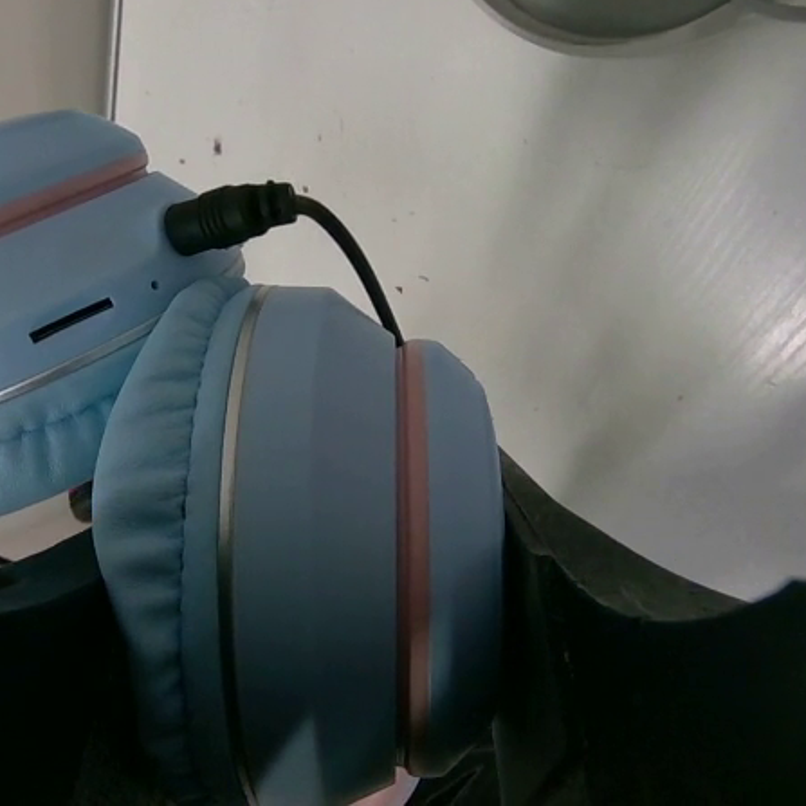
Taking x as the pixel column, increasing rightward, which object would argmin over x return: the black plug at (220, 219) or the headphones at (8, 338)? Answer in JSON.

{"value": "the headphones"}

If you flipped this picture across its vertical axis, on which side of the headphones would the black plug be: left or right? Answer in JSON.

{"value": "left"}

